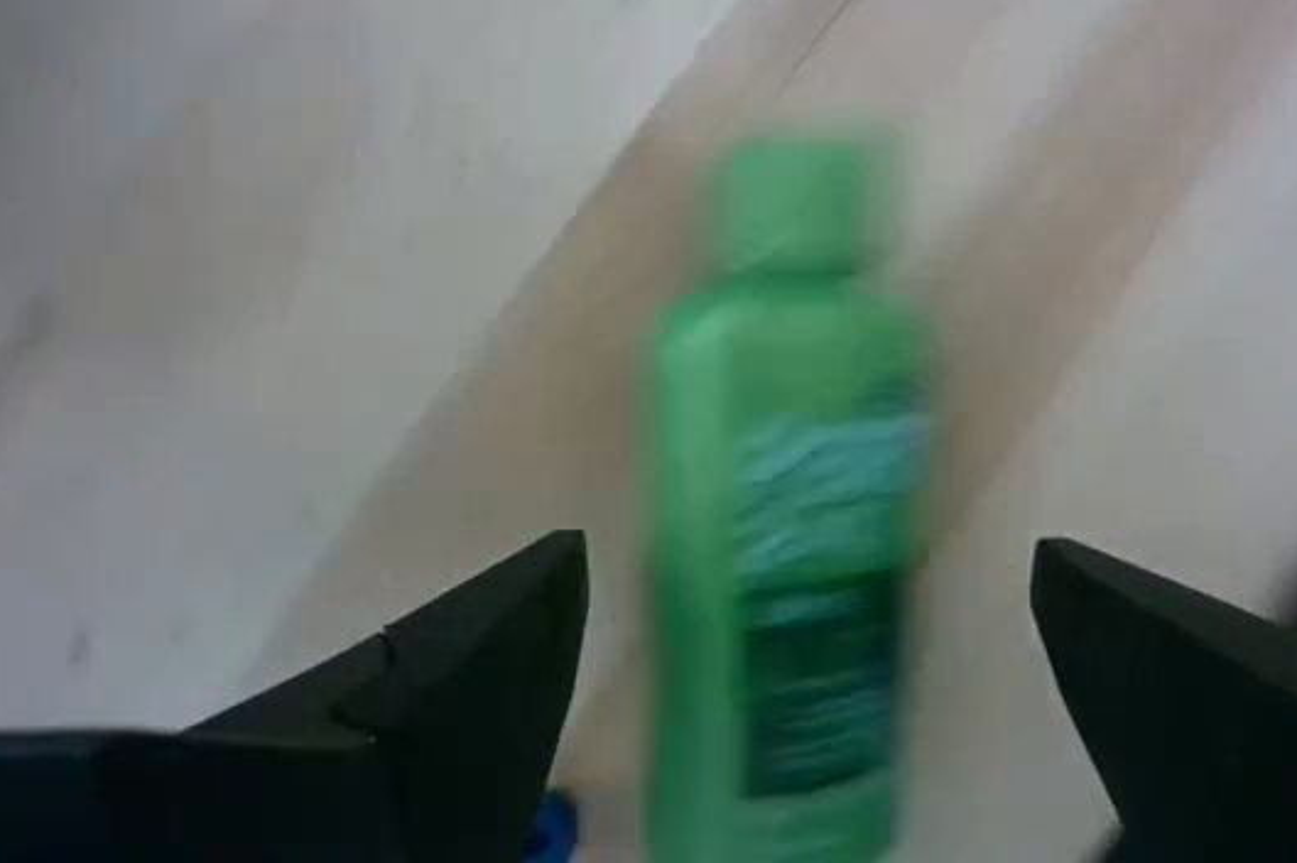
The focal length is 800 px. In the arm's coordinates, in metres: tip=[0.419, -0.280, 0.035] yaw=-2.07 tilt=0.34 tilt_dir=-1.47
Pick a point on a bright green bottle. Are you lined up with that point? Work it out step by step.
Bright green bottle: pixel (788, 498)
Spot straight below the gripper: (813, 567)
Error right in the image ~ -0.010 m
Error up in the image ~ 0.014 m
Image right, in the arm's axes = (cos(yaw), sin(yaw)) = (cos(-2.07), sin(-2.07)) = (-0.479, -0.878)
Image up, in the arm's axes = (-sin(yaw), cos(yaw)) = (0.878, -0.479)
Move = error right * image right + error up * image up = -0.010 * (-0.479, -0.878) + 0.014 * (0.878, -0.479) = (0.017, 0.002) m
Goal = tip + move = (0.419, -0.280) + (0.017, 0.002) = (0.436, -0.278) m
Distance to move = sqrt(0.017**2 + 0.002**2) = 0.017 m
Lined up (within 0.02 m)? 0.017 < 0.02, so yes
